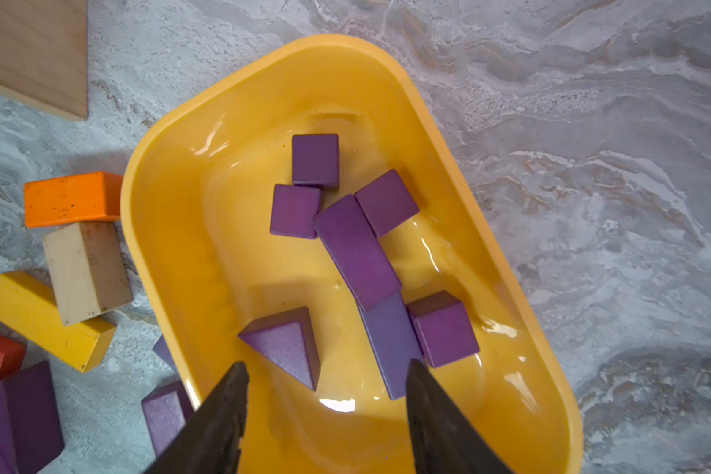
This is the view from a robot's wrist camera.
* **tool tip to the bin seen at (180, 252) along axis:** 83 mm
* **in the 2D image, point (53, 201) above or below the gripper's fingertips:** above
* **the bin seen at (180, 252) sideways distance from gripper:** left 88 mm
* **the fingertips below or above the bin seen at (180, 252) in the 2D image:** below
